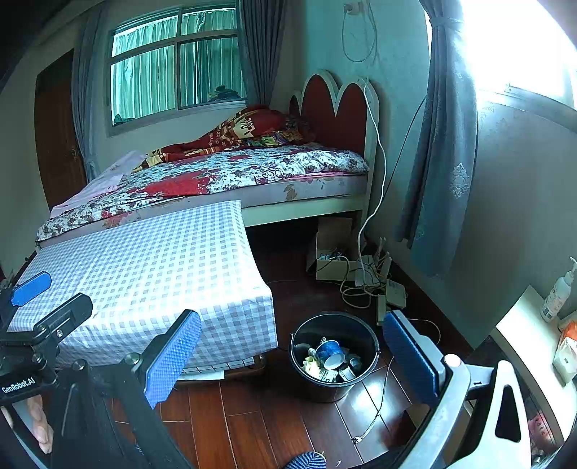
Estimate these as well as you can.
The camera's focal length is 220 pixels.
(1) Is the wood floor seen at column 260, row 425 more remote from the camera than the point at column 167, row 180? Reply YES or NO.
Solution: NO.
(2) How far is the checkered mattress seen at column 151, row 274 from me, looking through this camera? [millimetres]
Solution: ~480 mm.
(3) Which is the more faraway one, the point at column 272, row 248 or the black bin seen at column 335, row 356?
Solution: The point at column 272, row 248.
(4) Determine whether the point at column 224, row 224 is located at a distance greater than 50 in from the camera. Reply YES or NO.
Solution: NO.
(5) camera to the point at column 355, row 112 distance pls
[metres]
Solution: ~1.014 m.
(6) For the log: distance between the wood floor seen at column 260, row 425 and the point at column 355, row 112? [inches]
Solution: ~57.7 in.
